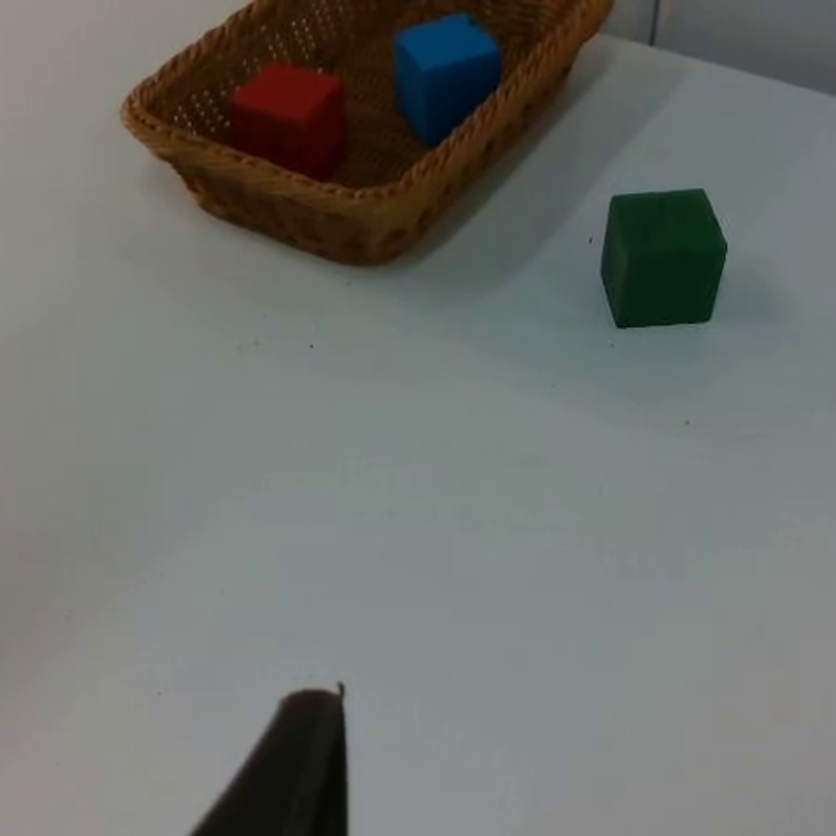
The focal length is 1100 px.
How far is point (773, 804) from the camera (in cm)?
40.6
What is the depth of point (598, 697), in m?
0.437
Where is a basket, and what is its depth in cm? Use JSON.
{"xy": [341, 216], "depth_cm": 57.8}
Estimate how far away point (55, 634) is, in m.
0.468
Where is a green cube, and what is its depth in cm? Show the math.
Pixel: (661, 257)
Edge pixels: (658, 193), (669, 325)
Size in pixels = √((669 - 658)² + (325 - 193)²) = 132 px
Physical size ≈ 6.7 cm
Depth = focal length · physical size / size in pixels = 1100 · 6.7 / 132 = 55.8 cm
